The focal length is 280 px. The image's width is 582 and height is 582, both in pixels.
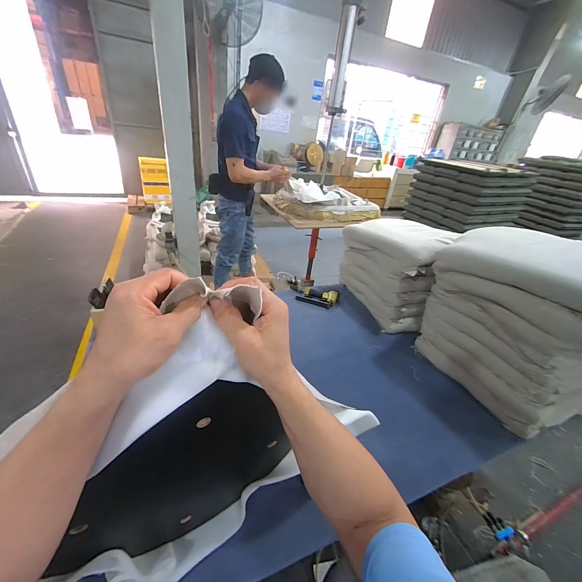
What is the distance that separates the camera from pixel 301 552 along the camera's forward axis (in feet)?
1.982

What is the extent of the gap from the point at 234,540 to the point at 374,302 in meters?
1.006

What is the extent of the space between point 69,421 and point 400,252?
1.095 meters

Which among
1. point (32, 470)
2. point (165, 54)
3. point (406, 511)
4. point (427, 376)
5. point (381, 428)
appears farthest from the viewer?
point (165, 54)

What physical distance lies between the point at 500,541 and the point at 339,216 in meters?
1.757

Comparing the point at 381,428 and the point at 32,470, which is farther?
the point at 381,428

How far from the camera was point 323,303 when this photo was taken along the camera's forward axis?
1381 mm

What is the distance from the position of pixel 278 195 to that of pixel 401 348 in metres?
1.262

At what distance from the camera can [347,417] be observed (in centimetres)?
62.0

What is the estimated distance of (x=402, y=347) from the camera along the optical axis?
1157 mm

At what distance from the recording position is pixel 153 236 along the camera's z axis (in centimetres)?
241.6

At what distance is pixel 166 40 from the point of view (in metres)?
1.198

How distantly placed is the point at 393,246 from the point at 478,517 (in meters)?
1.271

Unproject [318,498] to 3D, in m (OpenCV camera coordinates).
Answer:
(0.035, 0.260, 0.348)

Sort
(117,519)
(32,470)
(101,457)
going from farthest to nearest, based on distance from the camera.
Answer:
(117,519) → (101,457) → (32,470)

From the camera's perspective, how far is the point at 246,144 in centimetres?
146.1

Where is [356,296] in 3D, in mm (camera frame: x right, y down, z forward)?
(337, 28, 1432)

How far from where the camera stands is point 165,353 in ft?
0.907

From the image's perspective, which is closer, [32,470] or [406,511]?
[32,470]

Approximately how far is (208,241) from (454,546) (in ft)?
8.398

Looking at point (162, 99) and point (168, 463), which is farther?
point (162, 99)

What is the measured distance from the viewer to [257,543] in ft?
1.963

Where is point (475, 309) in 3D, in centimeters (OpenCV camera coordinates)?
(61.0, 6.3, 92.1)
